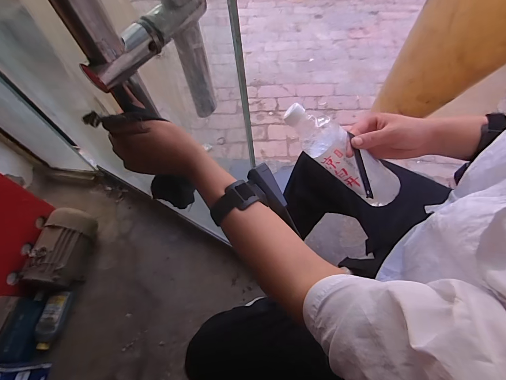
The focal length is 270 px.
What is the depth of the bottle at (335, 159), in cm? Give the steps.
Endpoints: (286, 110), (395, 198)
True size ~ 22.2 cm
Size in pixels = sqrt((395 - 286)**2 + (198 - 110)**2) = 140 px
Distance = focal length * true size / size in pixels = 270 * 22.2 / 140 = 42.8 cm
